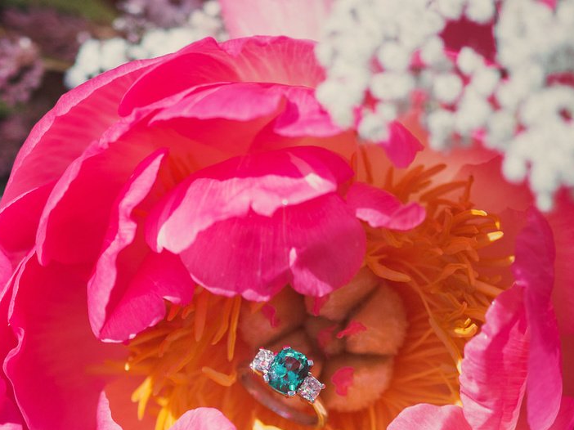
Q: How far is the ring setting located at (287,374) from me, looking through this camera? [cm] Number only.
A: 25.6
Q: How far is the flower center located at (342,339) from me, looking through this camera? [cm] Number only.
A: 27.2
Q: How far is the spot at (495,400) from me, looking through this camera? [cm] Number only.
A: 22.6
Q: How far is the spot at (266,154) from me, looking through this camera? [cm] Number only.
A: 22.5
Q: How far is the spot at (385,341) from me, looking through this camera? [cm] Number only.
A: 26.5
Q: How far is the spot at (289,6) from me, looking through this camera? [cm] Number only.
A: 23.7
